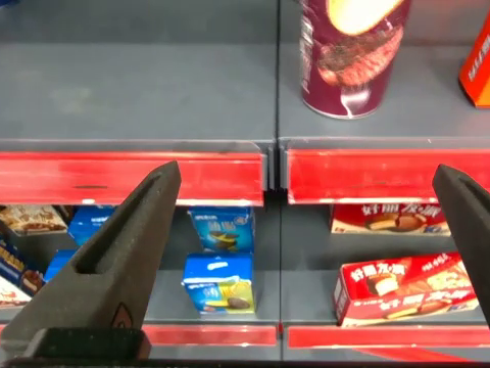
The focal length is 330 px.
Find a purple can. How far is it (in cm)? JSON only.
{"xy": [351, 29], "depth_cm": 19.8}
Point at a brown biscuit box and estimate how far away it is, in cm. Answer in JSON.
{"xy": [405, 287], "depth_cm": 48.0}
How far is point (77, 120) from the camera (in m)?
0.254
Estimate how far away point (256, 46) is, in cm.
32.1
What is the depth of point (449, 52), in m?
0.305
